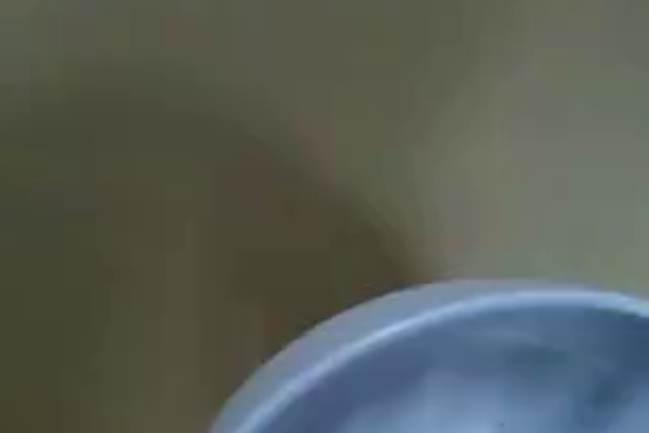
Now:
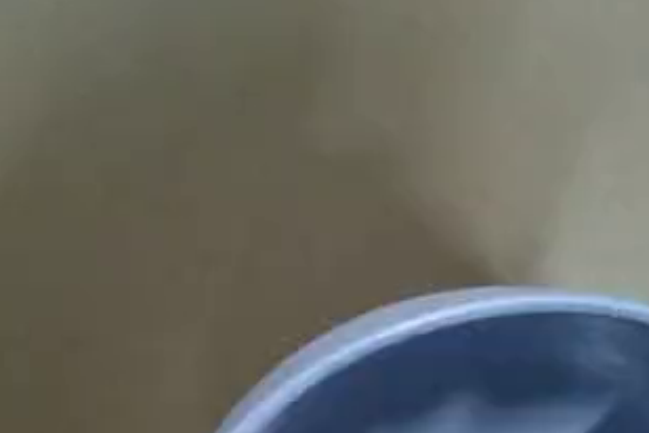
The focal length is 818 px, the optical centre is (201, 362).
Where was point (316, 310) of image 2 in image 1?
[301, 220]
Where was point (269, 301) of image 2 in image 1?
[258, 215]
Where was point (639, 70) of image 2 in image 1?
out of view
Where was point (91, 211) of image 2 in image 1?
[86, 140]
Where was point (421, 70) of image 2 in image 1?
out of view
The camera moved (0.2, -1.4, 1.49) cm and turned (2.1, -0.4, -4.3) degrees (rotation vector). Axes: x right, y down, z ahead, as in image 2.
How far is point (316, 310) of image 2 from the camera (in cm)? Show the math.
Same point in image 1: (301, 220)
Lens distortion: small
Corrected for the turn = (301, 220) rotated by (-2.1, 0.4, 4.3) degrees = (315, 259)
Shift in y = 259 - 310 = -51 px
Pixels from centre = 259 - 362 = -103 px
Depth = (focal length * move down - pixels from centre * move ahead) / shift = (818 * (-1.4) - (-103) * 1.49) / (-51) = (-1145.2 - (-153.47)) / (-51) = -991.73 / (-51) = 19.4 cm
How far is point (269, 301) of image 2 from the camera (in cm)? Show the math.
Same point in image 1: (258, 215)
Lens distortion: small
Corrected for the turn = (258, 215) rotated by (-2.1, 0.4, 4.3) degrees = (273, 251)
Shift in y = 251 - 301 = -50 px
Pixels from centre = 251 - 362 = -111 px
Depth = (focal length * move down - pixels from centre * move ahead) / shift = (818 * (-1.4) - (-111) * 1.49) / (-50) = (-1145.2 - (-165.39)) / (-50) = -979.81 / (-50) = 19.6 cm
